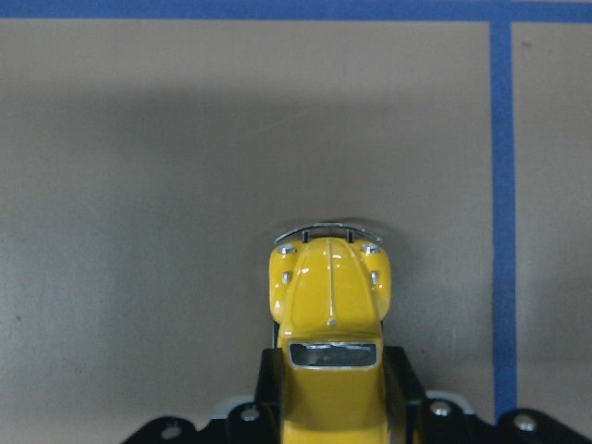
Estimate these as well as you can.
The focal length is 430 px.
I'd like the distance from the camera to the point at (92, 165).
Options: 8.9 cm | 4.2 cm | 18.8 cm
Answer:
18.8 cm
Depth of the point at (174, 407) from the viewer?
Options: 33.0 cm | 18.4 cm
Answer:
18.4 cm
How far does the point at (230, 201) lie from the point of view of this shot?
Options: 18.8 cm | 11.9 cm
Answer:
18.8 cm
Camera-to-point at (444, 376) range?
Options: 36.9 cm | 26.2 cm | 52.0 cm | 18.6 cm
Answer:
18.6 cm
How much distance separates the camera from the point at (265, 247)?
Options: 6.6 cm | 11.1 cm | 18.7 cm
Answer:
18.7 cm
